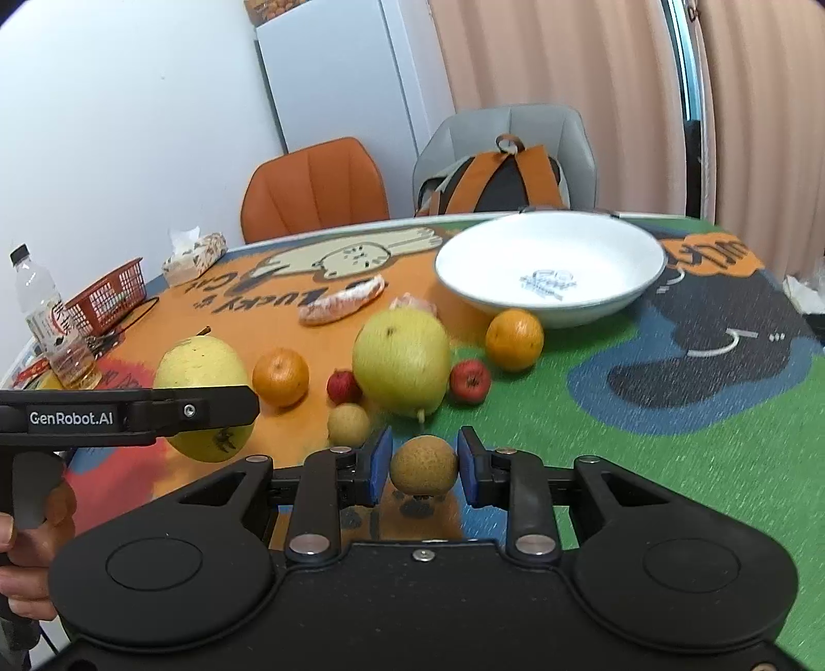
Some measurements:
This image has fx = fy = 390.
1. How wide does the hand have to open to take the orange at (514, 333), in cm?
approx. 3.8 centimeters
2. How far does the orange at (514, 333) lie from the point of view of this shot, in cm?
approx. 23.6 centimeters
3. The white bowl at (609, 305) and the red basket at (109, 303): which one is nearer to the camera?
the white bowl
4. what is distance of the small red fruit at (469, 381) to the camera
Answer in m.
approx. 0.231 meters
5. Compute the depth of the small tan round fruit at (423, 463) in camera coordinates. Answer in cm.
approx. 12.2 centimeters
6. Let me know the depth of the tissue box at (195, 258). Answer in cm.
approx. 63.2 centimeters
